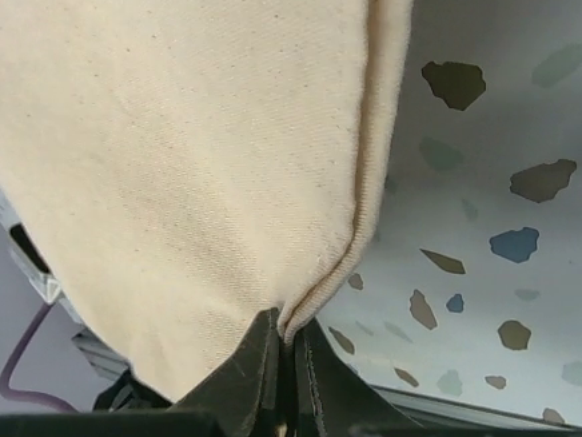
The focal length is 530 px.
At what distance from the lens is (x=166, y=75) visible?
0.186m

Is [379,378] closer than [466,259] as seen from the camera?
No

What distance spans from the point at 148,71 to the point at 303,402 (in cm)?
14.6

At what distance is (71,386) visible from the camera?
2.432ft

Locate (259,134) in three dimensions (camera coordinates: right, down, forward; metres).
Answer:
(-0.010, -0.025, 0.163)

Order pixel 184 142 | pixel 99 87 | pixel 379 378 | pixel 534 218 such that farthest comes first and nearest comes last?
pixel 379 378, pixel 99 87, pixel 184 142, pixel 534 218

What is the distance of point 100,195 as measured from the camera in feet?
0.735

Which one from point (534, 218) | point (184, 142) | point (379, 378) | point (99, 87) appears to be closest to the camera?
point (534, 218)

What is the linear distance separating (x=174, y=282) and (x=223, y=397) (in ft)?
0.411

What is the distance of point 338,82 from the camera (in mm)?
140

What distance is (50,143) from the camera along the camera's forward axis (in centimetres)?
23.7

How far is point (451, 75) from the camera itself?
157 mm

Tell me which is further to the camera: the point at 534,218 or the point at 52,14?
the point at 52,14

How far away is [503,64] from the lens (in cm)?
14.5

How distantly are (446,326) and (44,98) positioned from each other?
19.8cm

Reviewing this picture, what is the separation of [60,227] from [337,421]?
0.215 m

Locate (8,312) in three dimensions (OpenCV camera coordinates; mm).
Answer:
(-382, 126, 700)

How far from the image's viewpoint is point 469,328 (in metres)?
0.207

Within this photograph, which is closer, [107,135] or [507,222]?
[507,222]

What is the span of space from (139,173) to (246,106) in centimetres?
6.3

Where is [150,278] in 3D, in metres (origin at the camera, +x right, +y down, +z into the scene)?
(-0.058, 0.025, 0.214)

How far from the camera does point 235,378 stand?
0.303 feet

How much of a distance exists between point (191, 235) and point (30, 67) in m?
0.111
